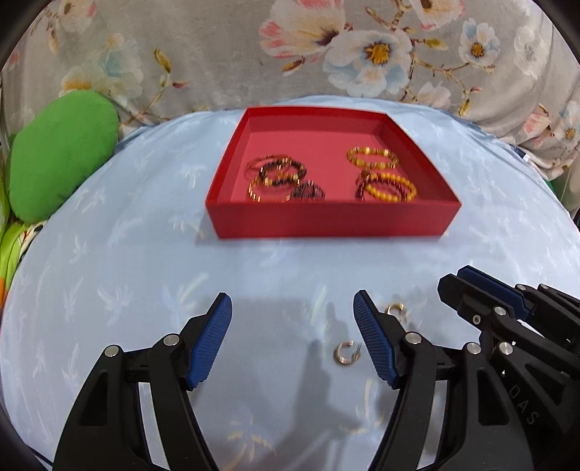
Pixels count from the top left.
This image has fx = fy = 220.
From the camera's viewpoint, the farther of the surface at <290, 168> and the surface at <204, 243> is the surface at <290, 168>.
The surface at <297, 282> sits 17.8 cm from the camera.
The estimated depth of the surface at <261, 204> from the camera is 17.3 cm.
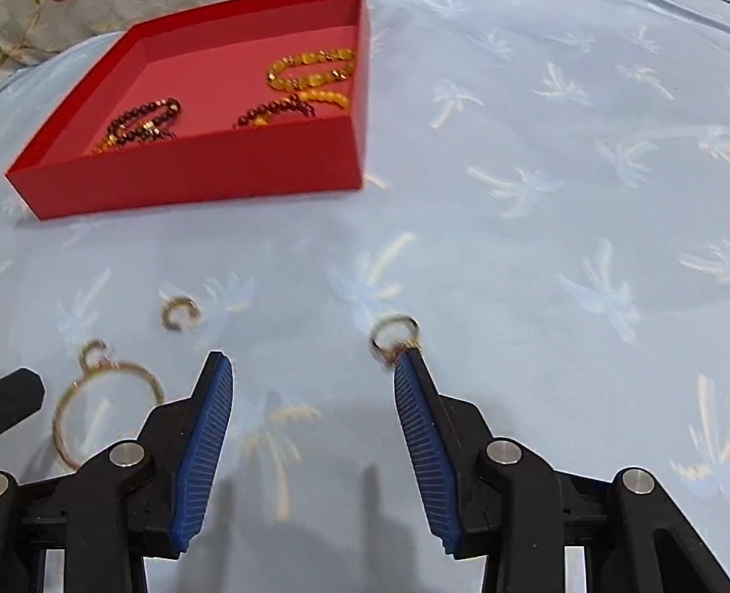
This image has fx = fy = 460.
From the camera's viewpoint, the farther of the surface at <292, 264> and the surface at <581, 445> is the surface at <292, 264>.
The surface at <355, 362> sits 19.0 cm from the camera.
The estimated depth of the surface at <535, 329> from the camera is 18.6 cm.
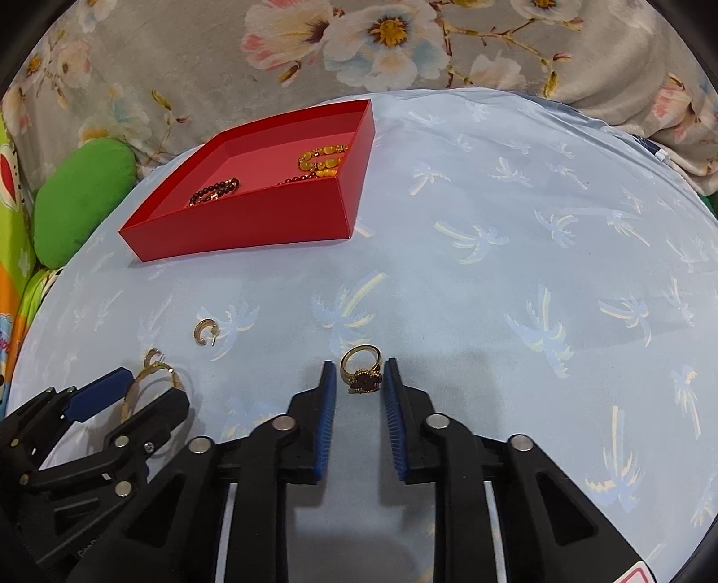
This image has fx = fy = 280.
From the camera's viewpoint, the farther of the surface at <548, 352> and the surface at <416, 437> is the surface at <548, 352>.
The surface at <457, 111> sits 31.1 cm from the camera.
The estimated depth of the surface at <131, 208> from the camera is 35.3 cm.
